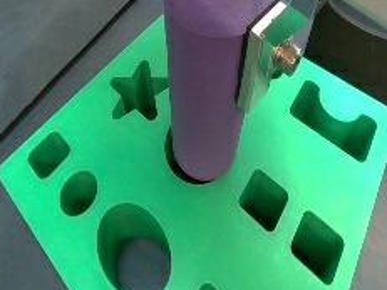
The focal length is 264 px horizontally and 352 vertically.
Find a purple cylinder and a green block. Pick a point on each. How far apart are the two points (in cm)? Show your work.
Purple cylinder: at (215, 62), depth ≈ 11.6 cm
Green block: at (87, 239), depth ≈ 17.2 cm
Gap across the image ≈ 11.3 cm
Depth gap = 17.2 - 11.6 = 5.6 cm
Straight-line distance = √(gap across the image² + depth gap²) = √(11.3² + 5.6²) = 12.6 cm
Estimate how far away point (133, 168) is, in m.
0.198
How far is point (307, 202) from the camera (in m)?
0.181
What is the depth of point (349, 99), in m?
0.225
